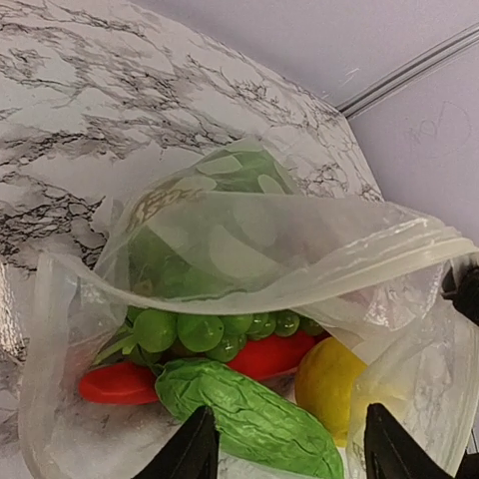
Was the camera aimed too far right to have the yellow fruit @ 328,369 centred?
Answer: No
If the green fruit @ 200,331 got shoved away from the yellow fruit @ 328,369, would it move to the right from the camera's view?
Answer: No
